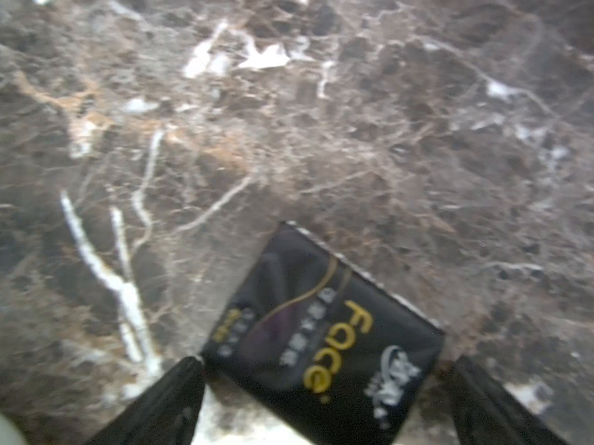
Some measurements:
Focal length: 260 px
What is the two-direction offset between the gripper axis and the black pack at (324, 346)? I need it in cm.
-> Right 0.0 centimetres, then up 1.8 centimetres
